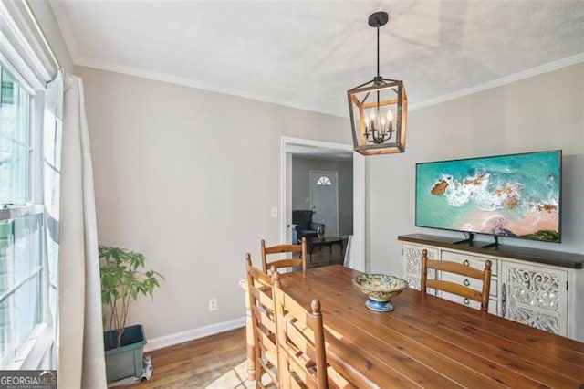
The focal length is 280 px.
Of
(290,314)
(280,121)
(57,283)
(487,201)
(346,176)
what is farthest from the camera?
(346,176)

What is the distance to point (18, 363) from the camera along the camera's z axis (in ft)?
4.14

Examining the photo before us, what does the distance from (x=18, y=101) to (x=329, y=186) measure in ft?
24.6

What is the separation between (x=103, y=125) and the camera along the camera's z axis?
7.58ft

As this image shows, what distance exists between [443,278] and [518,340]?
1.68m

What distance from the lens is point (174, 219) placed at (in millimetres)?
2586

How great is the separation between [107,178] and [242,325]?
1.91 metres

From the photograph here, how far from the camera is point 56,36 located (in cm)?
172

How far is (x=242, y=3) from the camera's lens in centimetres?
159

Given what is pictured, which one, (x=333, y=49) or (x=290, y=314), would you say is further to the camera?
(x=333, y=49)

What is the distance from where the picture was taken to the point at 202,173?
8.92ft

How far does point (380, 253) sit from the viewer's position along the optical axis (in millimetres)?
3730

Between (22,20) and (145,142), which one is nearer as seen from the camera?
(22,20)

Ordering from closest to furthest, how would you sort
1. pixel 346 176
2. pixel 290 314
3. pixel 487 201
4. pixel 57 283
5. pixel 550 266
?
1. pixel 290 314
2. pixel 57 283
3. pixel 550 266
4. pixel 487 201
5. pixel 346 176

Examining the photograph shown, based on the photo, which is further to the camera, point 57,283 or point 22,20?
point 57,283

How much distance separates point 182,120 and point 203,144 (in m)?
0.29

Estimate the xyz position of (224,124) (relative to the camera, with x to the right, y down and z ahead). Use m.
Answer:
(-0.69, -0.72, 2.85)

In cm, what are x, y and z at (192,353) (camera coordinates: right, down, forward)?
(-86, 138, 238)

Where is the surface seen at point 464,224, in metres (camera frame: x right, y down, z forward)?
(1.72, 0.30, 2.75)

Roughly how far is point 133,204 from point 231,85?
4.78 ft

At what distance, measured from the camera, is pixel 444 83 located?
275 centimetres

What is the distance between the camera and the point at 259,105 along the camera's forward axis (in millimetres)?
3057

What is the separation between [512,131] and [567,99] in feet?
1.37
